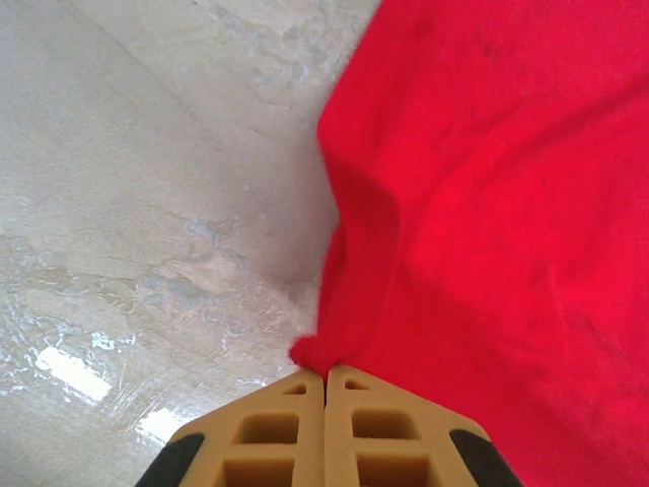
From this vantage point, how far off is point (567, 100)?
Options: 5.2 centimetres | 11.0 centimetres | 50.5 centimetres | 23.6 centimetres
23.6 centimetres
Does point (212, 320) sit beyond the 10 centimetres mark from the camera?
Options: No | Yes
Yes
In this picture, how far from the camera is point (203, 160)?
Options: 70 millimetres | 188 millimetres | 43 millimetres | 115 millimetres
188 millimetres
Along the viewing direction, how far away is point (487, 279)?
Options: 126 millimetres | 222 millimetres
222 millimetres
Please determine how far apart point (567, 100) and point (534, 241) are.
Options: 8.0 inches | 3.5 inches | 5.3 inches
3.5 inches
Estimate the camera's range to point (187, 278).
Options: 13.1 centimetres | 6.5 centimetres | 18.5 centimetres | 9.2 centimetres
18.5 centimetres
